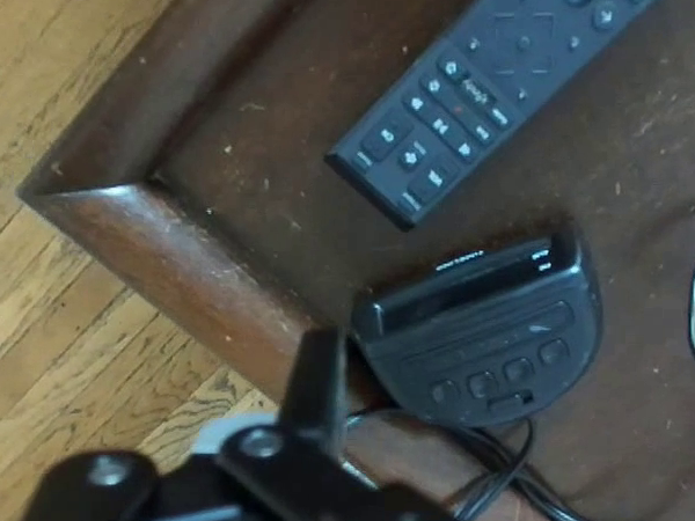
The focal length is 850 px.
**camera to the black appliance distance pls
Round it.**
Close to 33 cm.

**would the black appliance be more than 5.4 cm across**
yes

